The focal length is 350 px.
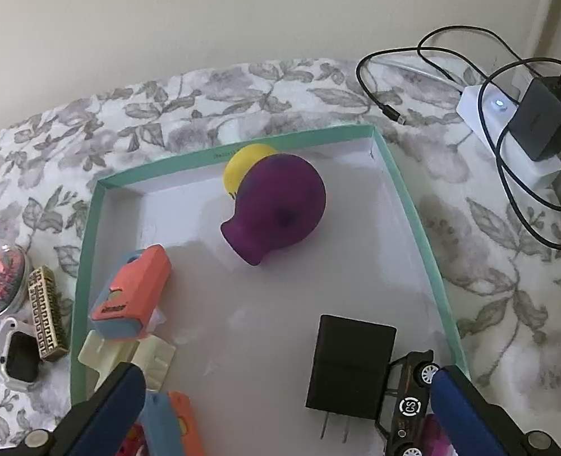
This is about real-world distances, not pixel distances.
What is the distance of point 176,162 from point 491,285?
25.0 cm

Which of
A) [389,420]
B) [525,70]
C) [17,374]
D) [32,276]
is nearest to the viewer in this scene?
[389,420]

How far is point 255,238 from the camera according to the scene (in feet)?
0.676

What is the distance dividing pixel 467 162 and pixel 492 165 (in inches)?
1.05

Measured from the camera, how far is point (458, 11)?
0.328 metres

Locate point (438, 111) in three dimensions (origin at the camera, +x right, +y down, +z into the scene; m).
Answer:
(0.154, -0.118, 0.303)

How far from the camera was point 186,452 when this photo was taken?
144 mm

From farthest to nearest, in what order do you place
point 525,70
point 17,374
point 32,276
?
point 525,70
point 32,276
point 17,374

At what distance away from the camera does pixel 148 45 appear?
377mm

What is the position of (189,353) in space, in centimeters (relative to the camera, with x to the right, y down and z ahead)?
(-5.7, 7.8, 20.1)

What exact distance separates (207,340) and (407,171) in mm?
197

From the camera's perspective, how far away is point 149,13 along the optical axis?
0.341m

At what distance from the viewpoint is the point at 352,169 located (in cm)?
26.5

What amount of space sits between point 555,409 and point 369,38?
0.427 m

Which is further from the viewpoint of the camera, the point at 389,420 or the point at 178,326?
the point at 178,326

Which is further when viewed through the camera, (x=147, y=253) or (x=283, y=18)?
(x=283, y=18)

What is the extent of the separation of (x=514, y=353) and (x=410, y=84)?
0.280 m

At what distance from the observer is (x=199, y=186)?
27.1cm

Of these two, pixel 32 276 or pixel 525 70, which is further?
pixel 525 70

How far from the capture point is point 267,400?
18.1 centimetres

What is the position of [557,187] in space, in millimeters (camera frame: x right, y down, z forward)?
(305, -55, 290)

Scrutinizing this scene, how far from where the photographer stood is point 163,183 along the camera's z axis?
0.271 metres

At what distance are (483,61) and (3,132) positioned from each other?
2.347ft
